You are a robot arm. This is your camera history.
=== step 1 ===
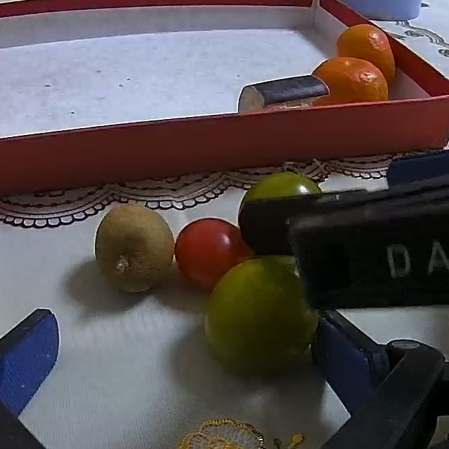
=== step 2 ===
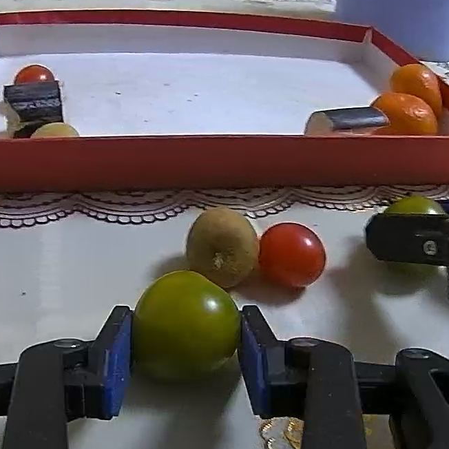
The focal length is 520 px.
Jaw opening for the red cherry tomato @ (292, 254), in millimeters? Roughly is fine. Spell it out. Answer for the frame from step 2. twenty-six millimetres
